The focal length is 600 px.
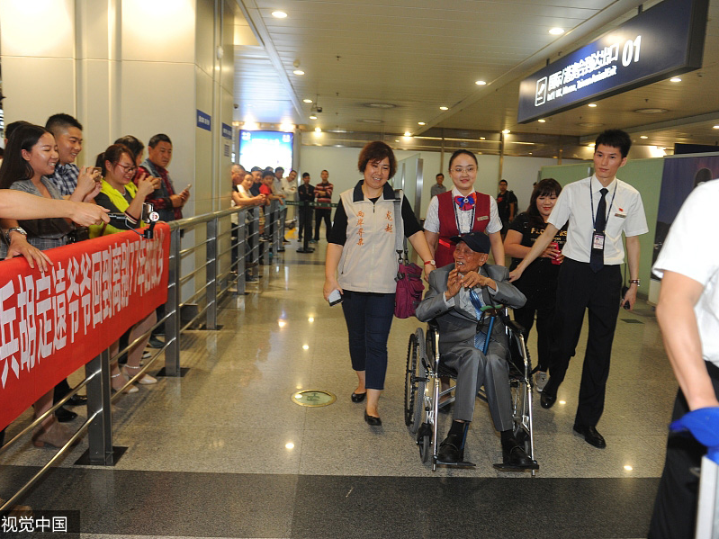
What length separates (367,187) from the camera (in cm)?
354

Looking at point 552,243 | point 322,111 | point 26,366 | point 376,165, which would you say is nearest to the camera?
point 26,366

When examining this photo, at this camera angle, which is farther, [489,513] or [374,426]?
[374,426]

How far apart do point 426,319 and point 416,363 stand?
0.32 metres

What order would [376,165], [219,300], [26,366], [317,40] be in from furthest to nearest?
[317,40]
[219,300]
[376,165]
[26,366]

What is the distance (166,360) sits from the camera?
4246 mm

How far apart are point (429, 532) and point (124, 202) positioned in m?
2.73

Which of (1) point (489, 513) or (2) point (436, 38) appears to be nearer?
(1) point (489, 513)

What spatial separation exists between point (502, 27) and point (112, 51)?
4.16 meters

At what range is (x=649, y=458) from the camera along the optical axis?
320cm

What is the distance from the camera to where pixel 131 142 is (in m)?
4.30

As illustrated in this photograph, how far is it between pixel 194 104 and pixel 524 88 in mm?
3571

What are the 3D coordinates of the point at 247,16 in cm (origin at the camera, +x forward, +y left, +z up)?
(708, 131, 298)

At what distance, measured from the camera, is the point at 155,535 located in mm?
2329

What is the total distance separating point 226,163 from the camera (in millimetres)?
7100

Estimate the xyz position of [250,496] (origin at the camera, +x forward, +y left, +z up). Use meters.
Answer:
(2.66, 0.48, -1.00)

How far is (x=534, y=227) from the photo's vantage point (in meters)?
4.32

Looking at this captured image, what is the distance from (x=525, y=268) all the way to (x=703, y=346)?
267 cm

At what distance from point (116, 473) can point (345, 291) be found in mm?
1535

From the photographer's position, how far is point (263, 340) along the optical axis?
17.4 feet

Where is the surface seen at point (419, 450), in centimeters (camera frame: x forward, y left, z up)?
(320, -32, -97)

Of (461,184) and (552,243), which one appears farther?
(552,243)

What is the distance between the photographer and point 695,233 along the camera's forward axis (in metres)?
1.29
